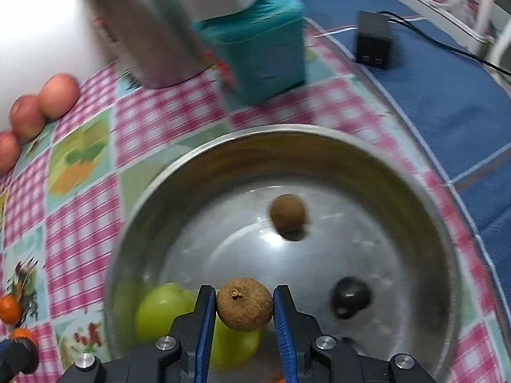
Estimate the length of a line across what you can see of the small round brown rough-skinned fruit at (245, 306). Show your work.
Physical size ≈ 2.4 cm
Opposite edges: (245, 277), (245, 331)
Apparent size = 331 - 277 = 54 px
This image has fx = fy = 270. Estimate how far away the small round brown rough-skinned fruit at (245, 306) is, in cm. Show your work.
Distance = focal length × physical size / apparent size = 270 × 2.4 / 54 = 12.0 cm
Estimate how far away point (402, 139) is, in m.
0.181
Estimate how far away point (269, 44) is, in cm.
16.5
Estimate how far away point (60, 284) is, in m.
0.219
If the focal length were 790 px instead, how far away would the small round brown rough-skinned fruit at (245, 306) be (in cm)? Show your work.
Distance = focal length × physical size / apparent size = 790 × 2.4 / 54 = 35.1 cm
